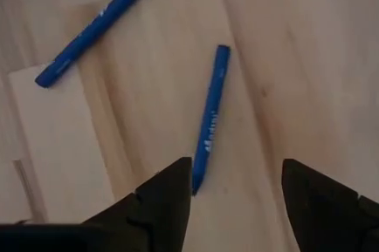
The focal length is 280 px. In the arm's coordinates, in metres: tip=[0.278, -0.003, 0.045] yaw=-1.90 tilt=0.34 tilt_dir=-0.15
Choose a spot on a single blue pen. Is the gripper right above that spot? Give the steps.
Single blue pen: pixel (208, 119)
Where the gripper would land: (240, 155)
Error right in the picture ~ -0.019 m
Error up in the picture ~ 0.021 m
Picture right, in the arm's axes = (cos(yaw), sin(yaw)) = (cos(-1.90), sin(-1.90)) = (-0.323, -0.946)
Picture up, in the arm's axes = (-sin(yaw), cos(yaw)) = (0.946, -0.323)
Move = error right * picture right + error up * picture up = -0.019 * (-0.323, -0.946) + 0.021 * (0.946, -0.323) = (0.026, 0.011) m
Goal = tip + move = (0.278, -0.003) + (0.026, 0.011) = (0.304, 0.008) m
Distance to move = sqrt(0.026**2 + 0.011**2) = 0.028 m
Lined up (within 0.02 m)? 0.028 >= 0.02, so no
